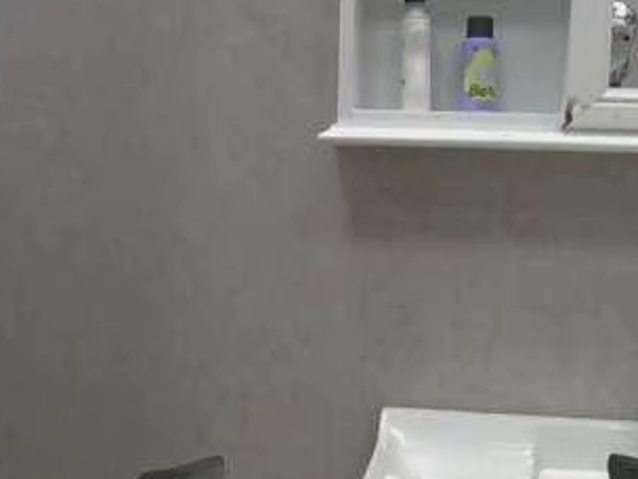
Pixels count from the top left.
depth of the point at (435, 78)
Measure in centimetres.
88.4 cm

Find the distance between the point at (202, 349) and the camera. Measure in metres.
1.039 m

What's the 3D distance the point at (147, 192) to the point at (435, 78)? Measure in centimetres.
38.0 cm

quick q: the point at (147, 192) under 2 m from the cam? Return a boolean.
True

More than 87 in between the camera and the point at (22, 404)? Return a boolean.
False

